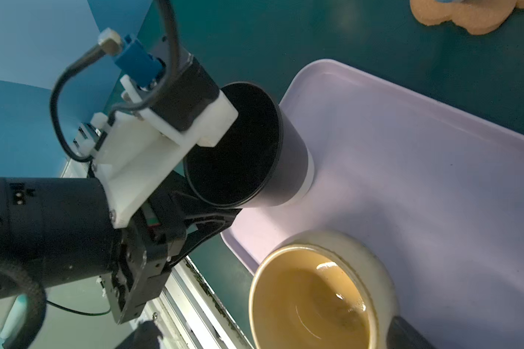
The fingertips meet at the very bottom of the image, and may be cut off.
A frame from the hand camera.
Using the gripper's own axes, the move from the fingertips to the brown coaster at <478, 14> is 17.9 cm to the right, 11.7 cm up and 18.3 cm forward.
Relative to my fingers, the lilac tray at <486, 216> is on my right.
The approach-axis offset between the TCP and the lilac tray at <486, 216> is 9.7 cm.
